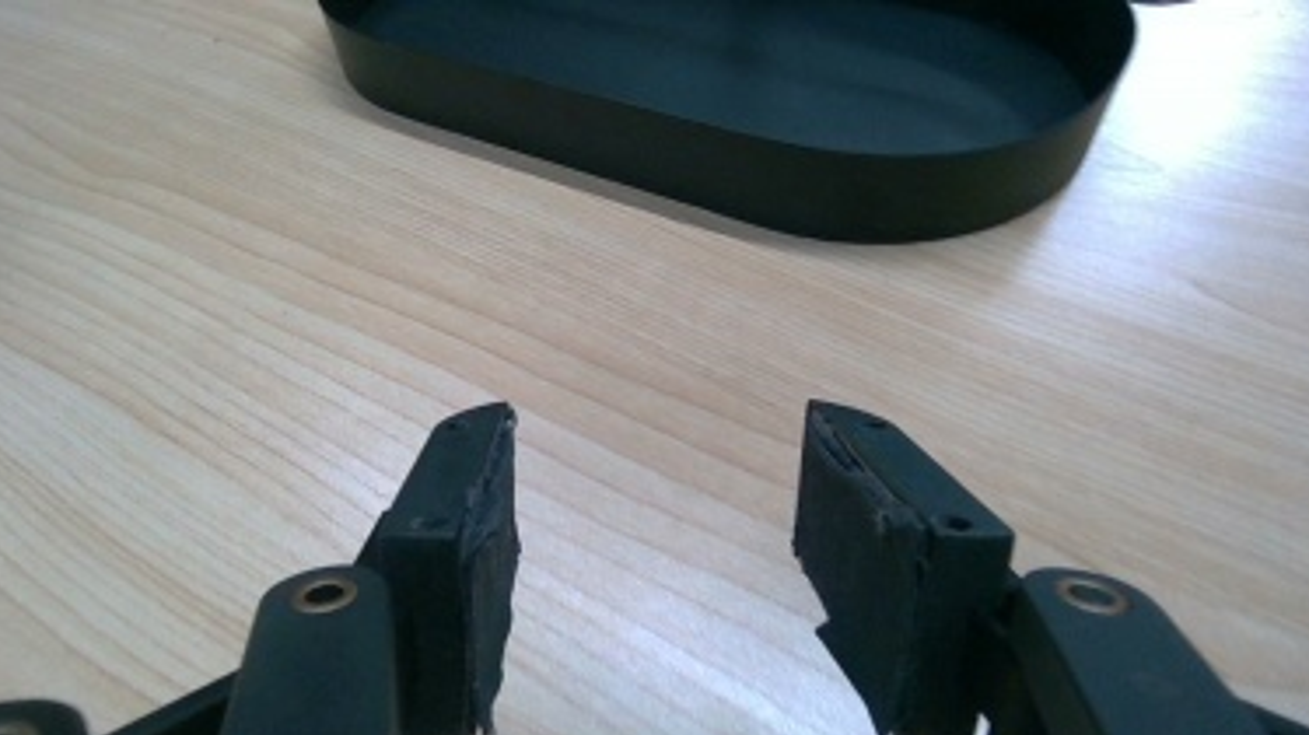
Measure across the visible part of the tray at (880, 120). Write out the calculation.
Actual span ≈ 21.4 cm
Edges: (421, 120), (1097, 120)
Apparent span = 1097 − 421 = 676 px
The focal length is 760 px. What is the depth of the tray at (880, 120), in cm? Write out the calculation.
Distance = focal length × actual span ÷ apparent span = 760 × 21.4 ÷ 676 = 24.1 cm
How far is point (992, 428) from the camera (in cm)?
17.9
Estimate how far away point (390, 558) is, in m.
0.072
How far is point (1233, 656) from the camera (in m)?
0.143
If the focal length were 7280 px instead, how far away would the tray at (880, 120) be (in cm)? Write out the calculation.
Distance = focal length × actual span ÷ apparent span = 7280 × 21.4 ÷ 676 = 230.5 cm
